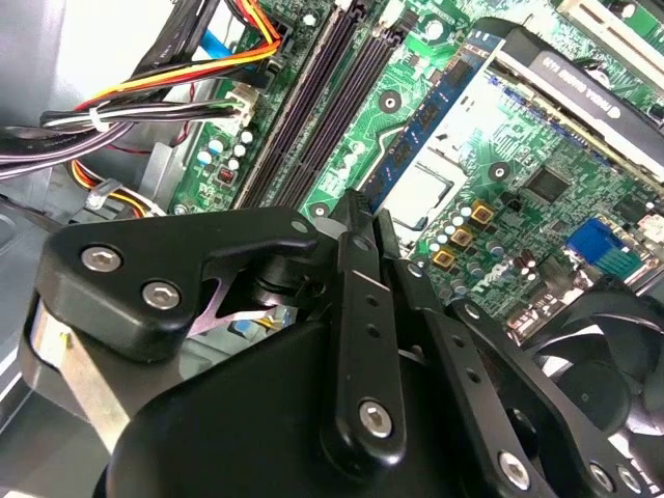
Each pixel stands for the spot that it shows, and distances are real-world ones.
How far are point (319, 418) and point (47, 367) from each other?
2.12 inches

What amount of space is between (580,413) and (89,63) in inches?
10.67

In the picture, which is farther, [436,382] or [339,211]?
[339,211]

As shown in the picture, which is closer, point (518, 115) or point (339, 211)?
point (339, 211)

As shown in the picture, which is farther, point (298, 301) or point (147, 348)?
point (298, 301)

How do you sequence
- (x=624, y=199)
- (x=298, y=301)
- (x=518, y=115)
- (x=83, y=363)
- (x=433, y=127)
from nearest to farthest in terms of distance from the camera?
(x=83, y=363) → (x=298, y=301) → (x=433, y=127) → (x=518, y=115) → (x=624, y=199)

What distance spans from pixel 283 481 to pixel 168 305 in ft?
0.114

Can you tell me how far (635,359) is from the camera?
0.185 meters

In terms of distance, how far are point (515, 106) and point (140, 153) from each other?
0.214 m

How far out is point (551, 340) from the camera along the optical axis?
22.9 cm

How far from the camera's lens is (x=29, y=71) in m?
0.228

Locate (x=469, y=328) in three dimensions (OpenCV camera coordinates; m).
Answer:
(0.039, 0.023, 0.115)

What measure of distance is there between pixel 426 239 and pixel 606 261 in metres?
0.100

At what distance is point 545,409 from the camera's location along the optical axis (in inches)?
3.75

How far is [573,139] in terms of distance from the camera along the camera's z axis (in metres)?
0.222

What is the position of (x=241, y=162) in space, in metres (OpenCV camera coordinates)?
(-0.049, -0.046, 0.226)

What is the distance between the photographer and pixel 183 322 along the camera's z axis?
2.80 inches

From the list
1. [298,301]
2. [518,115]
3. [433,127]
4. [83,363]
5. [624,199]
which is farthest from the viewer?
[624,199]

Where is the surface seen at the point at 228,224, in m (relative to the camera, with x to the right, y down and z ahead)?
(-0.025, -0.005, 0.102)

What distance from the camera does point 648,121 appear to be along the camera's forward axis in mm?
147

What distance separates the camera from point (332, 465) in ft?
0.204

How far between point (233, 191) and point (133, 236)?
164mm

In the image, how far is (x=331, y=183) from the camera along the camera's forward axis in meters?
0.241
